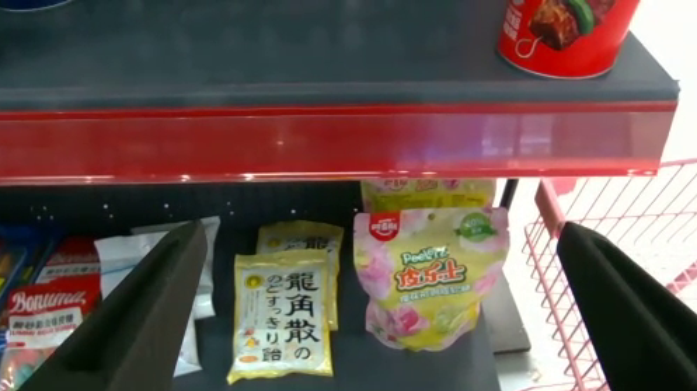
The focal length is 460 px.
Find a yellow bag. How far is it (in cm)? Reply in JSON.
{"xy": [282, 338], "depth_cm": 61.7}
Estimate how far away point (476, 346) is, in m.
0.66
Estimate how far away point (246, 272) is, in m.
0.67
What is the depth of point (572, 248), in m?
0.12
